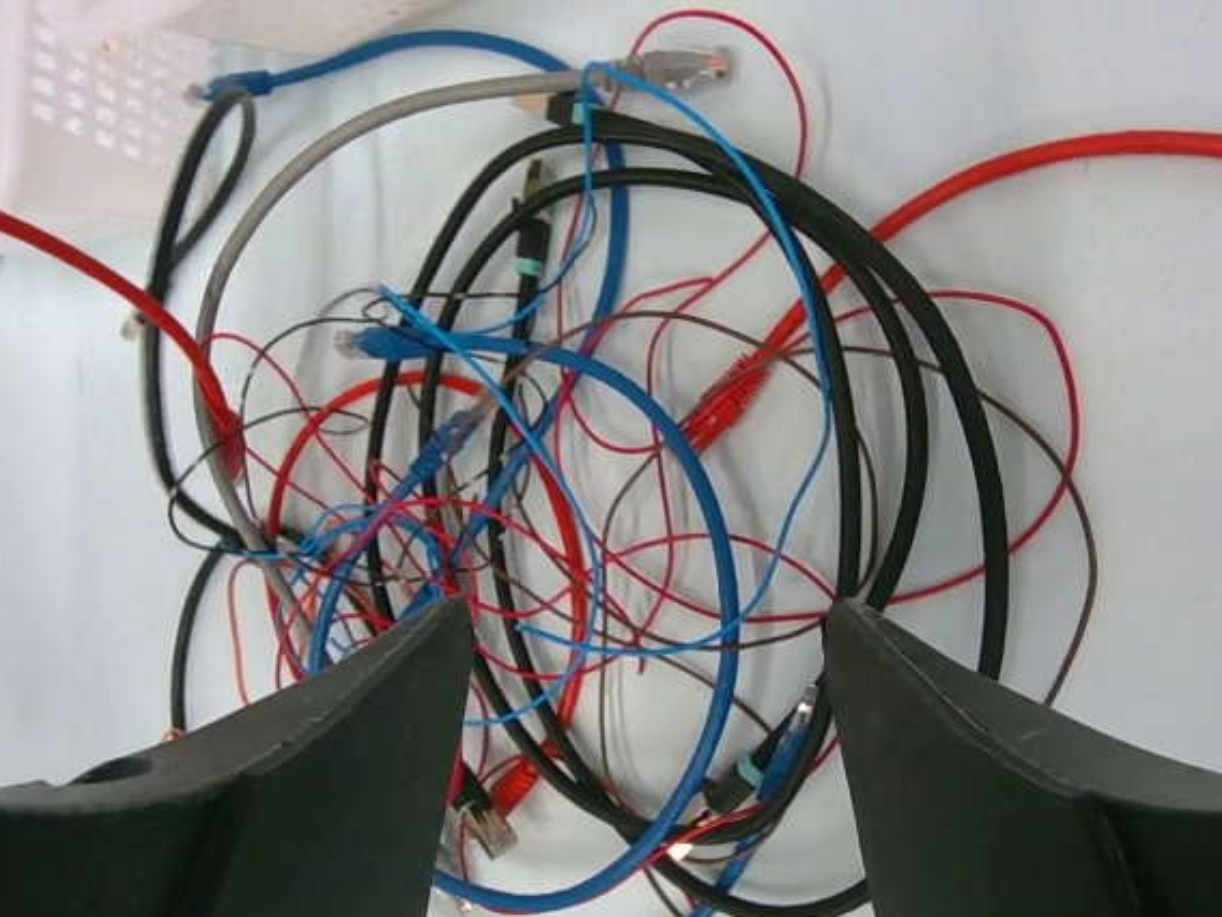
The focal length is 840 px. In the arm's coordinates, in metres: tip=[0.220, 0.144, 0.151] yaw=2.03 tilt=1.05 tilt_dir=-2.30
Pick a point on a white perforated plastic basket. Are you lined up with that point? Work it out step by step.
White perforated plastic basket: pixel (72, 134)
Going straight down, the gripper lands at: (887, 592)
Gap right in the picture ≈ -0.300 m
Gap up in the picture ≈ 0.189 m
Picture right, in the arm's axes = (cos(yaw), sin(yaw)) = (cos(2.03), sin(2.03)) = (-0.443, 0.896)
Picture up, in the arm's axes = (-sin(yaw), cos(yaw)) = (-0.896, -0.443)
Move = gap right * picture right + gap up * picture up = -0.300 * (-0.443, 0.896) + 0.189 * (-0.896, -0.443) = (-0.036, -0.353) m
Target = tip + move = (0.220, 0.144) + (-0.036, -0.353) = (0.184, -0.209) m
Length of the move = sqrt((-0.036)^2 + (-0.353)^2) = 0.355 m
Lined up (within 0.02 m)? 0.355 >= 0.02, so no
